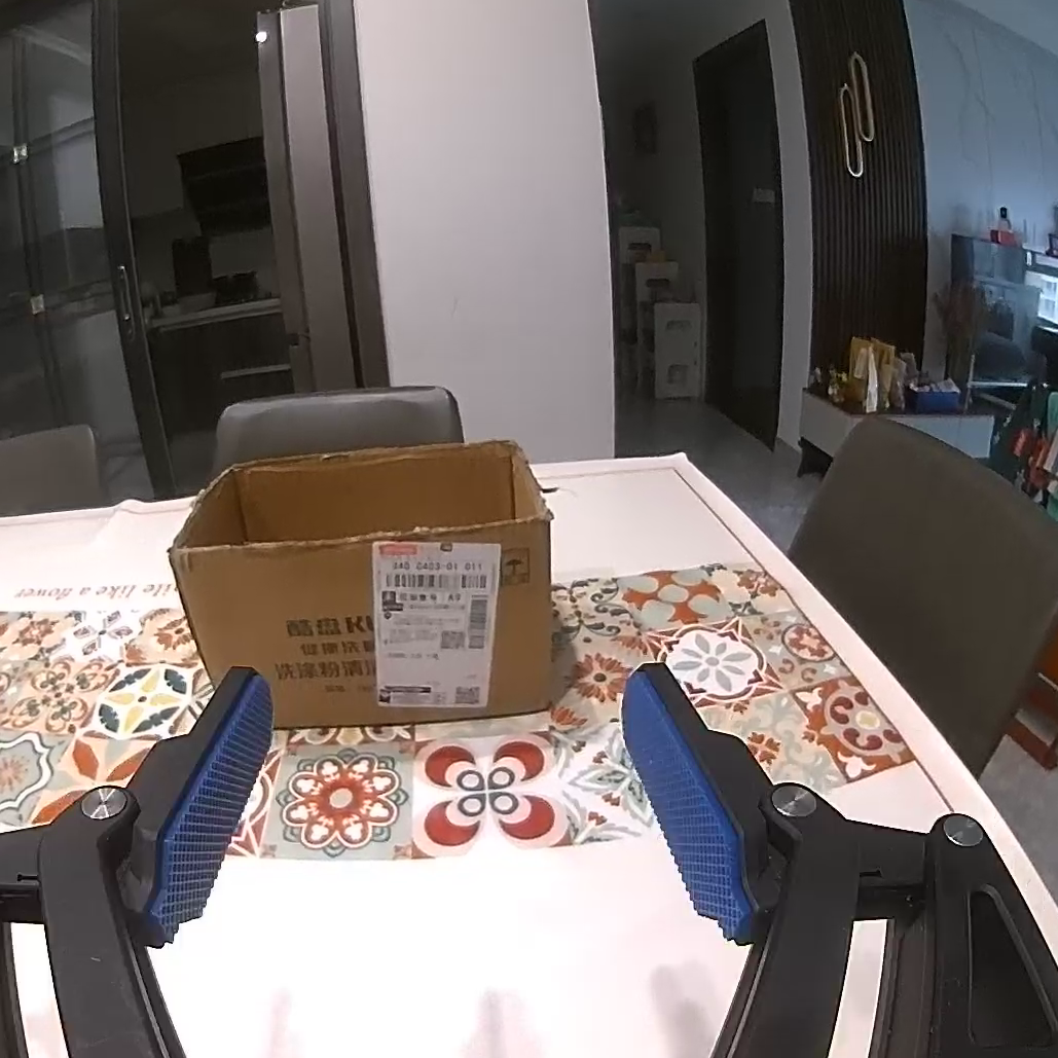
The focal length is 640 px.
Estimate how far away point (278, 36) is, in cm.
141.8
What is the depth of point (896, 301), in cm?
215.6
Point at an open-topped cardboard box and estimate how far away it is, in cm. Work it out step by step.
Location: (334, 611)
Edges: (180, 596), (551, 575)
Size in the image = √((551 - 180)² + (596 - 575)²) = 372 px
Real size ≈ 22.8 cm
Depth = focal length × real size / size in the image = 640 × 22.8 / 372 = 39.2 cm
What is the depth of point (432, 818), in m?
0.342
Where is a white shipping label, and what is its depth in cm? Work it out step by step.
Location: (437, 621)
Edges: (373, 625), (495, 625)
Size in the image = 495 - 373 = 122 px
Real size ≈ 7.4 cm
Depth = focal length × real size / size in the image = 640 × 7.4 / 122 = 38.8 cm
